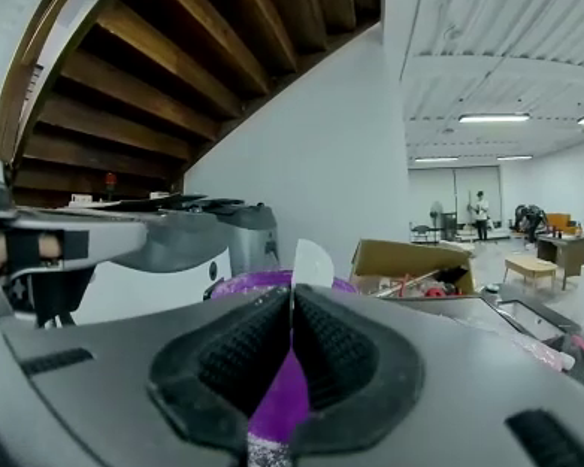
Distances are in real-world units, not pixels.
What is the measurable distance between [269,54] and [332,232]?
4.264ft

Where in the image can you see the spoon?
(311, 258)

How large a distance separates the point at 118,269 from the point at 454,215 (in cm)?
540.4

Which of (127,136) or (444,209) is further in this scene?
(444,209)

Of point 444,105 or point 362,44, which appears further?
point 444,105

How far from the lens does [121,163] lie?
129.9cm

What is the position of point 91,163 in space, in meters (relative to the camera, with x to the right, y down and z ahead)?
(-1.258, -0.365, 1.096)

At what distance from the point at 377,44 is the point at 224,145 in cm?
143.2

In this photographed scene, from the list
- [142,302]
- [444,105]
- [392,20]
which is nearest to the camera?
[142,302]

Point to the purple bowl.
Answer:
[265, 284]

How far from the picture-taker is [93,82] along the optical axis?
664 mm

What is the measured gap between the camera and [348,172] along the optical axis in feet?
4.949

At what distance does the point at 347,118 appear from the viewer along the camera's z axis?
141.8cm

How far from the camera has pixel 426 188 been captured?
13.835 feet

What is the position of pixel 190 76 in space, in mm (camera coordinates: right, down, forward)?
(-566, -821, 968)

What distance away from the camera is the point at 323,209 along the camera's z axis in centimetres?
159.8

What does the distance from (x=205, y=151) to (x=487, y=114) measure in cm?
376.4

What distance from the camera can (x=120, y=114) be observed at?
1003 mm

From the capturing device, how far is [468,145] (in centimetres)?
341.0
